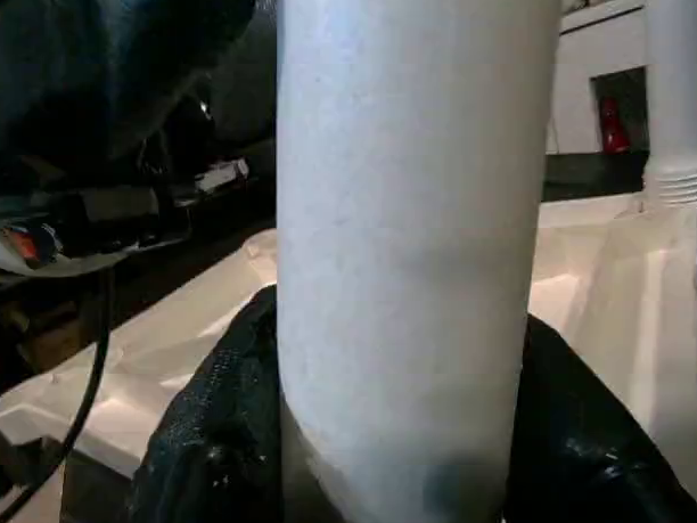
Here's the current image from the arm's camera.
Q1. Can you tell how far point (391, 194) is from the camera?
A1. ~2.3 inches

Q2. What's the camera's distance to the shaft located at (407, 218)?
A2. ~2.3 inches

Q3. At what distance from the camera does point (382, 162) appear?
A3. ~2.3 inches

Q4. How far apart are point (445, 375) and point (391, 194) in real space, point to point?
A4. ~1.1 inches

